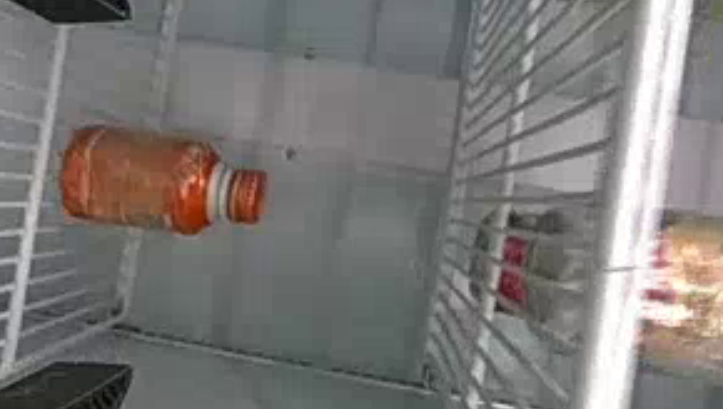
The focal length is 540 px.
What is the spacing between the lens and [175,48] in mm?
496

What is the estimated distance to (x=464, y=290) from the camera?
500 mm

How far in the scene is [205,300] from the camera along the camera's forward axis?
1.665ft

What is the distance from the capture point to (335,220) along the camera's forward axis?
0.507m

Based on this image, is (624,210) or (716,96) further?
(716,96)

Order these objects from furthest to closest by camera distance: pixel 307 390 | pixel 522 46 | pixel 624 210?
pixel 307 390 → pixel 522 46 → pixel 624 210

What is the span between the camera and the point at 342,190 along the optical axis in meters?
0.506

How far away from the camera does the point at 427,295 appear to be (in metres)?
0.509

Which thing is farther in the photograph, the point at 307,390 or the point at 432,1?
the point at 432,1

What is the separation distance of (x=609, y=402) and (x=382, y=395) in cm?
30.8

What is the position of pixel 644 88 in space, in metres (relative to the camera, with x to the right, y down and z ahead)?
(0.079, -0.033, 0.154)

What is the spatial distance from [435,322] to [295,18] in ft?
1.019

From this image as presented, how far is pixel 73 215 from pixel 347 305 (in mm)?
255

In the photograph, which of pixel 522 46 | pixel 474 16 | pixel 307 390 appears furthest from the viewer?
pixel 474 16

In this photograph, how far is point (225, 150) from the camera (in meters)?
0.504

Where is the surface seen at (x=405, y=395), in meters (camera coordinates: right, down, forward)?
(0.035, 0.156, 0.451)

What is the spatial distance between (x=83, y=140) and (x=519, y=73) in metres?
0.275

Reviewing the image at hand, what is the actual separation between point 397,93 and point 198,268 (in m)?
0.247

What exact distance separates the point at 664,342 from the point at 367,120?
13.09 inches

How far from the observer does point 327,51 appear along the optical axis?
0.510 m

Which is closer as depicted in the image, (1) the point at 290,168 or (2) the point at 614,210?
(2) the point at 614,210

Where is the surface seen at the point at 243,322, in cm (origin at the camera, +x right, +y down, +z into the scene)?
(-11.2, 11.1, 50.9)

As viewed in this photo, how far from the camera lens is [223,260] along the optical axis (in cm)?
50.7
